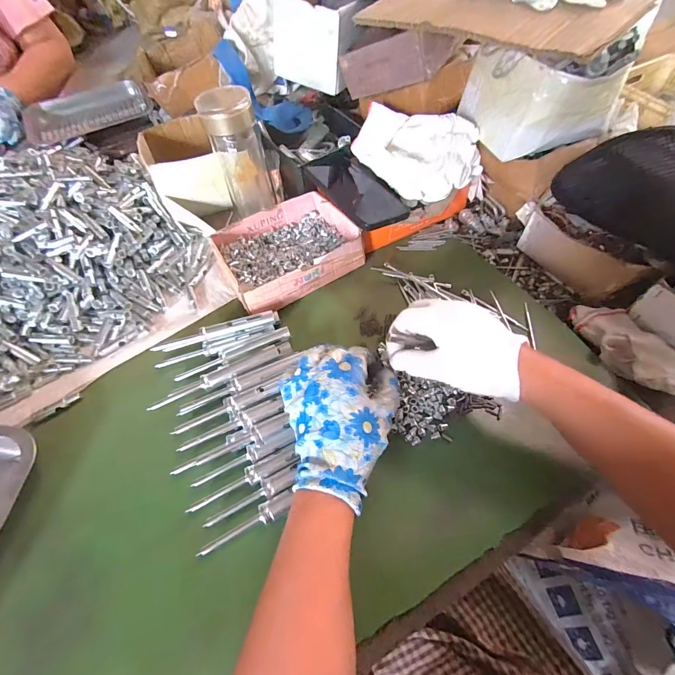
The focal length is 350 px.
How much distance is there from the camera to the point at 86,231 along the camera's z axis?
1.596ft

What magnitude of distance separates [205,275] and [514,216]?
45.0 centimetres

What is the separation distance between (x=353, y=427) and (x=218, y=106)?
1.295 feet

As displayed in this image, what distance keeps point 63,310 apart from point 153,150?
0.306m

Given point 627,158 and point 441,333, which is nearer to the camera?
point 441,333

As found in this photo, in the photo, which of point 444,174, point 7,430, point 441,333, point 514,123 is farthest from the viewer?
point 444,174

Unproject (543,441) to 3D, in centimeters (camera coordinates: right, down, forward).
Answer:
(20.2, 10.2, 34.0)

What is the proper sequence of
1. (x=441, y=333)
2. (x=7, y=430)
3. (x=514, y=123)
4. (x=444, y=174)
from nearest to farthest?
(x=441, y=333)
(x=7, y=430)
(x=514, y=123)
(x=444, y=174)

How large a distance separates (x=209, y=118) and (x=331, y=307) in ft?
0.863

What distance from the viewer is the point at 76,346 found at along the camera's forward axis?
0.447 metres

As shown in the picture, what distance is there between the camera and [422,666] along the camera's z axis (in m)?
0.356

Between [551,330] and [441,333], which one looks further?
[551,330]

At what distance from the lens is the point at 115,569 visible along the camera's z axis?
0.319m

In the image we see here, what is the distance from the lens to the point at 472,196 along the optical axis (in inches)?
19.89

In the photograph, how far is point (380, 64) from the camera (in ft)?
1.493

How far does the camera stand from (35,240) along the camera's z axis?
0.464m

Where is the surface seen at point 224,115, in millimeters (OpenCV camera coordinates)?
(-132, -260, 406)

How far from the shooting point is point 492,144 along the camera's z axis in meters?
0.432

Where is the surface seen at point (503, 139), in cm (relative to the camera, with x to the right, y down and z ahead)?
(19.9, -23.7, 41.4)

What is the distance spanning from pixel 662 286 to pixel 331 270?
362 millimetres

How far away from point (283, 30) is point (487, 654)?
0.816 metres

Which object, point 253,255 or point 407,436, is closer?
point 407,436

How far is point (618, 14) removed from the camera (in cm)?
34.7
